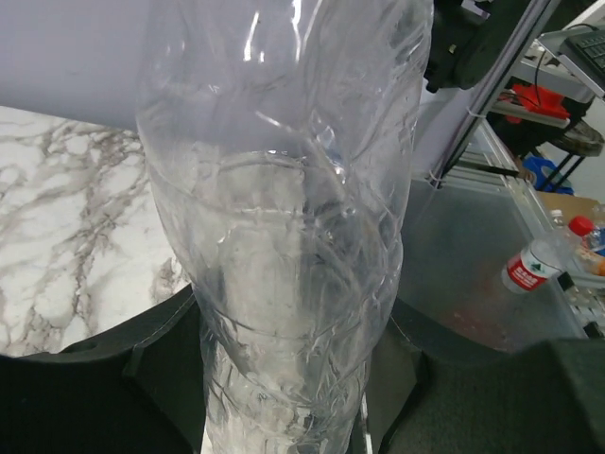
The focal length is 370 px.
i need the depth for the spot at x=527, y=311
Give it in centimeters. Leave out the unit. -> 67.0
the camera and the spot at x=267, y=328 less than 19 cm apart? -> yes
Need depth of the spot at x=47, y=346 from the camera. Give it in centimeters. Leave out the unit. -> 44.9
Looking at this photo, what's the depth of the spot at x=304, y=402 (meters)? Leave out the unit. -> 0.112
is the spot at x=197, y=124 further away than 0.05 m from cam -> yes
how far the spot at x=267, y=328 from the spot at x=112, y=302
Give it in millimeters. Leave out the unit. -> 483
